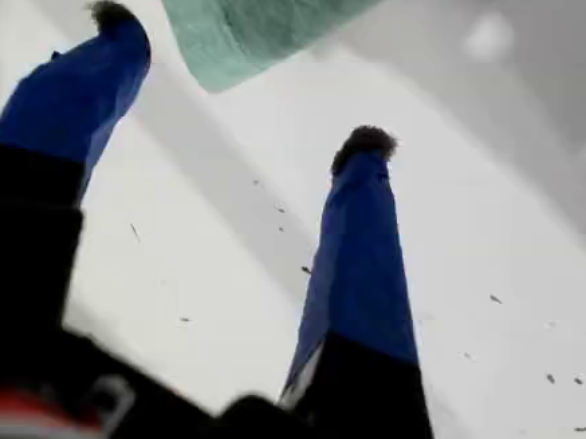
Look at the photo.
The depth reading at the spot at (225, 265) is 274 mm.
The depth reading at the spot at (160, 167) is 251 mm.
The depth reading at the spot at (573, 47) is 151 mm.
